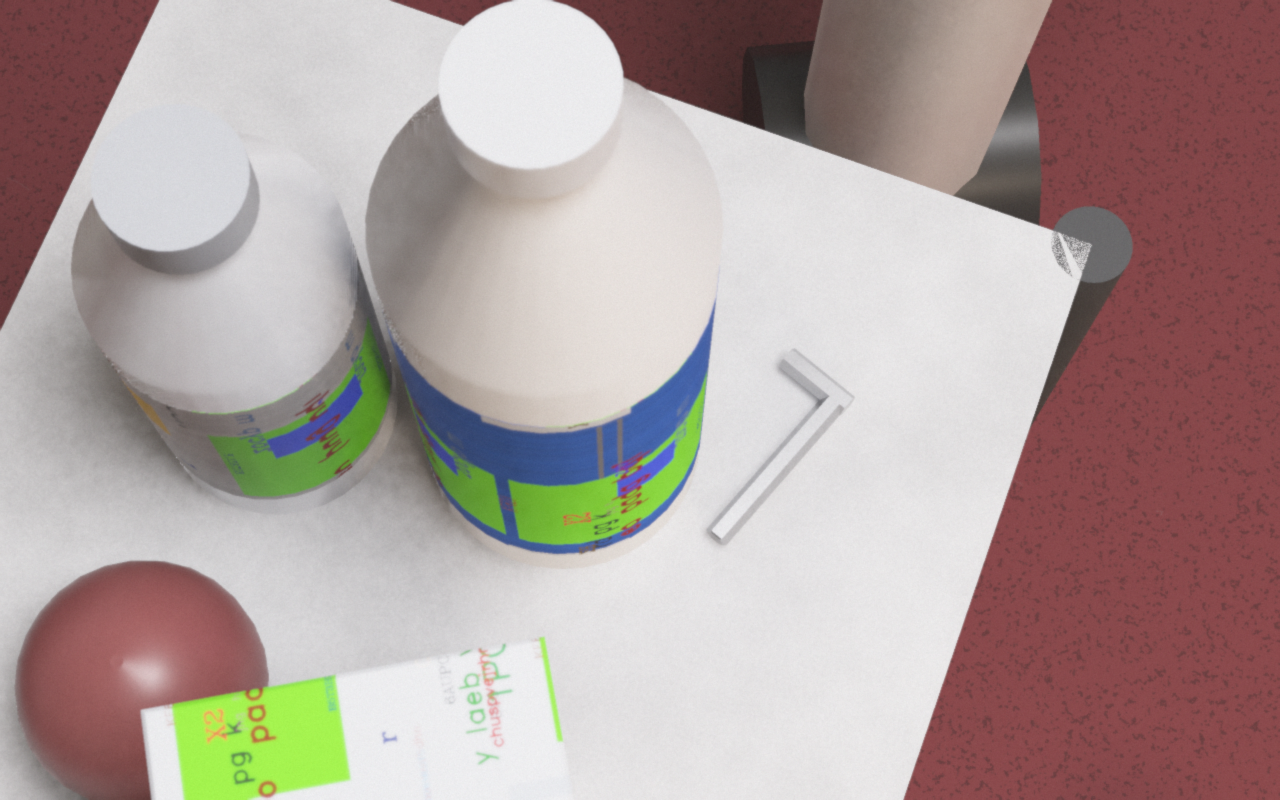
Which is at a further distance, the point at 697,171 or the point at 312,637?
the point at 312,637

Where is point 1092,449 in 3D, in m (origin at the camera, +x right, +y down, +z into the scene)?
(0.210, 0.023, 1.076)

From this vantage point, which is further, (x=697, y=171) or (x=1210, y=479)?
(x=1210, y=479)

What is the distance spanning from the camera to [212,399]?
0.477 meters

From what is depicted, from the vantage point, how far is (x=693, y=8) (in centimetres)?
114.1

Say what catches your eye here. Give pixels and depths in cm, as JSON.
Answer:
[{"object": "bottle", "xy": [549, 288], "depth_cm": 40.8}, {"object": "ball", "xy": [127, 668], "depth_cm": 50.2}]

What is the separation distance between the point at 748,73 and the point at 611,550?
1.522 feet

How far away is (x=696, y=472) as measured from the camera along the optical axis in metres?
0.574

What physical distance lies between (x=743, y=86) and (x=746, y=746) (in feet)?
1.667

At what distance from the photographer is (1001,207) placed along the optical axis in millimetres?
950

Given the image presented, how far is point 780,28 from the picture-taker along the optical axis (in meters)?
1.138

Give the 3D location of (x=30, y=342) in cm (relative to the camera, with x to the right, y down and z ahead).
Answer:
(-15.3, -1.4, 58.3)

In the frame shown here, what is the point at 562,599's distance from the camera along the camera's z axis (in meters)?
0.564

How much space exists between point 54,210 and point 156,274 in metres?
0.686

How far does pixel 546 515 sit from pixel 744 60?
515 mm

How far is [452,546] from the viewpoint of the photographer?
56.8 centimetres

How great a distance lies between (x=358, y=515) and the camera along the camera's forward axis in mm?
570

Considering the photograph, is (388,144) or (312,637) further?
(388,144)
